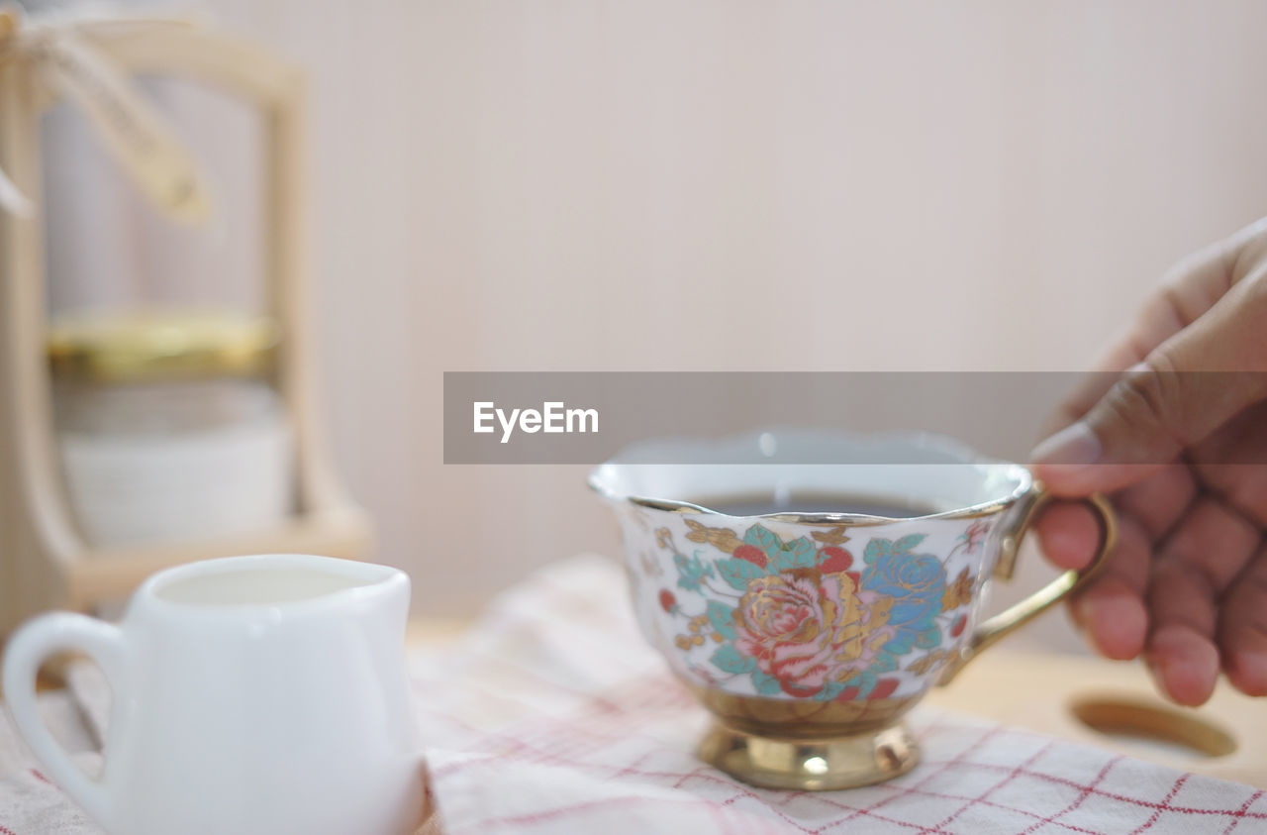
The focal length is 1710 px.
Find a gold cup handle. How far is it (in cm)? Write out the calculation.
Pixel: (1046, 590)
Edges: (942, 681), (1103, 497)
Size in the image = √((1103 - 942)² + (681 - 497)²) = 244 px
Real size ≈ 5.5 cm
Depth = focal length × real size / size in the image = 1710 × 5.5 / 244 = 38.5 cm
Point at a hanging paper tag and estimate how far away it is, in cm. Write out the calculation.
Pixel: (125, 123)
Edges: (44, 32), (206, 217)
Size in the image = √((206 - 44)² + (217 - 32)²) = 246 px
Real size ≈ 6.5 cm
Depth = focal length × real size / size in the image = 1710 × 6.5 / 246 = 45.2 cm
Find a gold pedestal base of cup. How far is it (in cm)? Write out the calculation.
Pixel: (810, 759)
Edges: (701, 757), (919, 759)
Size in the image = √((919 - 701)² + (759 - 757)²) = 218 px
Real size ≈ 4.8 cm
Depth = focal length × real size / size in the image = 1710 × 4.8 / 218 = 37.7 cm
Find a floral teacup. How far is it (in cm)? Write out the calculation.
Pixel: (822, 584)
Edges: (634, 599), (1103, 558)
Size in the image = √((1103 - 634)² + (599 - 558)²) = 471 px
Real size ≈ 10.0 cm
Depth = focal length × real size / size in the image = 1710 × 10.0 / 471 = 36.3 cm
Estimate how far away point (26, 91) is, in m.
0.440
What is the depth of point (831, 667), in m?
0.356
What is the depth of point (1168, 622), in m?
0.426
